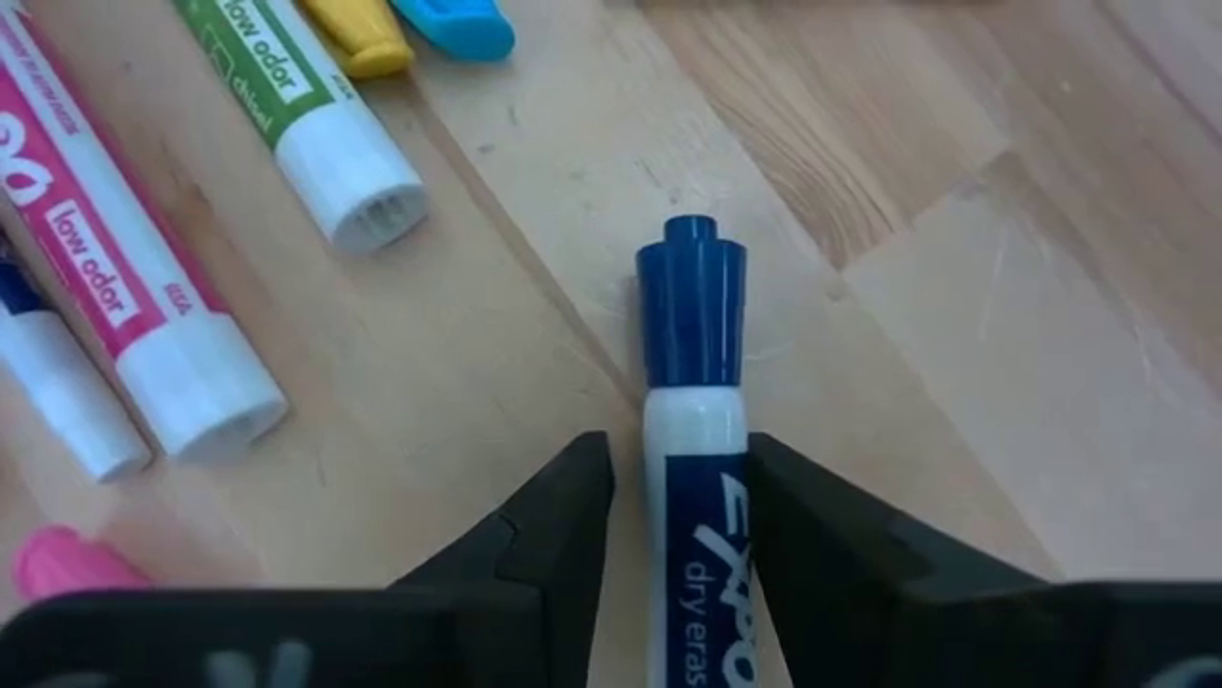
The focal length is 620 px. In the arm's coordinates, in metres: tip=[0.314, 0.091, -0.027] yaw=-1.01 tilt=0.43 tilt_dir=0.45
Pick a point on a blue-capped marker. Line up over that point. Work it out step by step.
Blue-capped marker: at (694, 266)
Where the gripper would land: (674, 452)
Gap right in the image ≈ 0.000 m
Gap up in the image ≈ 0.028 m
Image right, in the arm's axes = (cos(yaw), sin(yaw)) = (cos(-1.01), sin(-1.01)) = (0.532, -0.847)
Image up, in the arm's axes = (-sin(yaw), cos(yaw)) = (0.847, 0.532)
Move = gap right × image right + gap up × image up = 0.000 × (0.532, -0.847) + 0.028 × (0.847, 0.532) = (0.024, 0.015) m
Goal = tip + move = (0.314, 0.091) + (0.024, 0.015) = (0.338, 0.106) m
Length of the move = √(0.024² + 0.015²) = 0.028 m
Lined up to begin with (within 0.02 m)? 0.028 ≥ 0.02, so no
